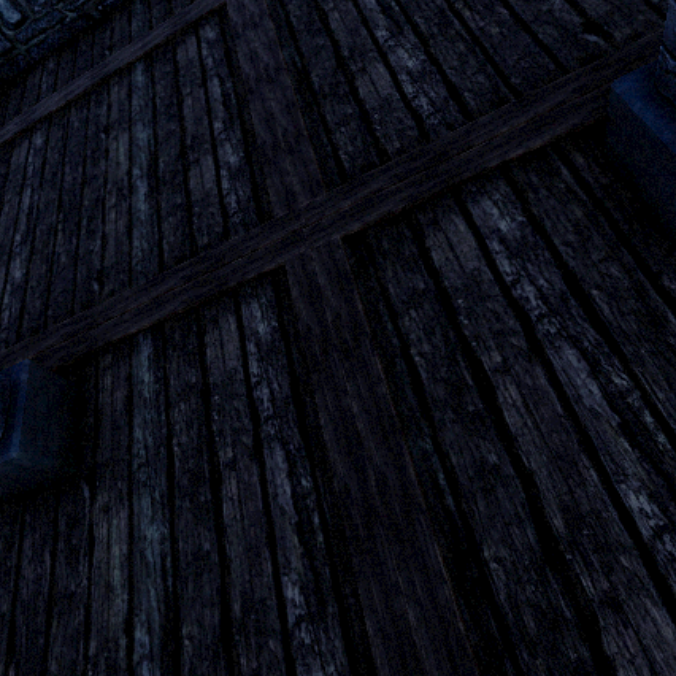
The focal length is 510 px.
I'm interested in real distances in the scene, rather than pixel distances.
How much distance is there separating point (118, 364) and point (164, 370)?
34cm

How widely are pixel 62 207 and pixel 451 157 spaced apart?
290cm

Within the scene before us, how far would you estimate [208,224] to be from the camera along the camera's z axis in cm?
302

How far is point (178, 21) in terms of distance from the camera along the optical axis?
4.44 m

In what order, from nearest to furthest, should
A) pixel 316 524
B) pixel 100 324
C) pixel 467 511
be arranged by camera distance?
1. pixel 467 511
2. pixel 316 524
3. pixel 100 324

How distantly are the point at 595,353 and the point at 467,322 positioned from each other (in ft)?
1.53

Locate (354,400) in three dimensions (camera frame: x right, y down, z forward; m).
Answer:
(0.06, 0.26, 2.08)

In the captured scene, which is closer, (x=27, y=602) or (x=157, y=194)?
(x=27, y=602)

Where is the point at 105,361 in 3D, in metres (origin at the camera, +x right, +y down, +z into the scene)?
(-1.33, 0.13, 2.77)

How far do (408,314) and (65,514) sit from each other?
6.25 ft

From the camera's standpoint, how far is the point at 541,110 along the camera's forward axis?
8.17 feet

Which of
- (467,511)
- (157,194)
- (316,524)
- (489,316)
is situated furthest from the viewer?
(157,194)

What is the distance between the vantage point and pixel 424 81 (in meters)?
2.93

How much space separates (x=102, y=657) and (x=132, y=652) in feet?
0.50

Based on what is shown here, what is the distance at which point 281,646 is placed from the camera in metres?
1.74

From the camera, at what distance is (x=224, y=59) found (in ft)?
12.8

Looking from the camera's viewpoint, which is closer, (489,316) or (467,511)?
(467,511)

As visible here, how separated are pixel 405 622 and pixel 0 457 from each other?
6.10 ft

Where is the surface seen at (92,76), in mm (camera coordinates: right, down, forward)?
(-2251, -2372, 4580)

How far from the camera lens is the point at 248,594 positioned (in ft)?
6.13

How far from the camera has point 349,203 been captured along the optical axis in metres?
2.64

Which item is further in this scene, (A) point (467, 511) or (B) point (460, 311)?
(B) point (460, 311)

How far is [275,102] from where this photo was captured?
130 inches
